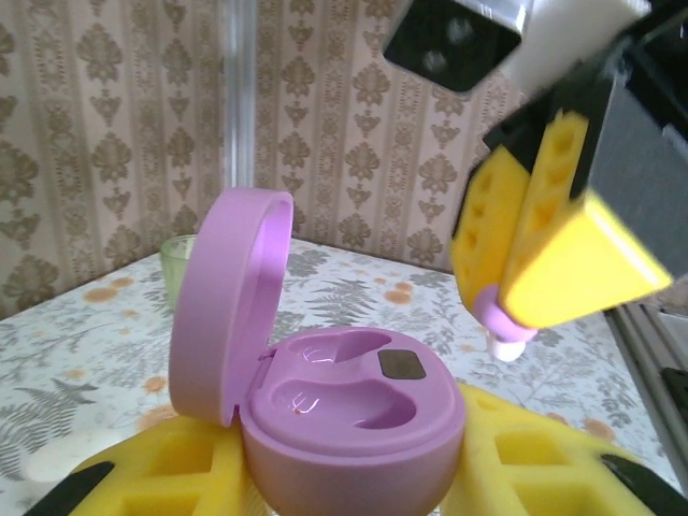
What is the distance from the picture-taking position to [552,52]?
156 mm

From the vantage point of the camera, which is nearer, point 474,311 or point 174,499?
point 174,499

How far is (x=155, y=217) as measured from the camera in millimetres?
696

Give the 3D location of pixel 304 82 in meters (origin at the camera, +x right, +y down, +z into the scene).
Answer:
(-0.079, -0.325, 0.770)

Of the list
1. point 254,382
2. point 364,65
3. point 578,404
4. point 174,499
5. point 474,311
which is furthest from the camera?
point 364,65

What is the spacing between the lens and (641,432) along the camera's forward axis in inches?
16.31

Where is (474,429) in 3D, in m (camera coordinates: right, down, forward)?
(0.021, 0.028, 0.068)

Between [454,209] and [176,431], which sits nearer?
[176,431]

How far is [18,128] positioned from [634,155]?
588 mm

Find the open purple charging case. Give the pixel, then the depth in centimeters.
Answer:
[355,409], 7.5 centimeters

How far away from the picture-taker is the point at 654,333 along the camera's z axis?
60.4 cm

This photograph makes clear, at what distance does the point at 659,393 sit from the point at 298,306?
447mm

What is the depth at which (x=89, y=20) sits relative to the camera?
20.49 inches

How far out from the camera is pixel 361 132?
76.4 cm

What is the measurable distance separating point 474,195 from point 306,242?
656mm

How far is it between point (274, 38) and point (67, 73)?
374 millimetres

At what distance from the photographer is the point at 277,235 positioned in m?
0.10

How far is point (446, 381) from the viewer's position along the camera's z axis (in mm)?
77
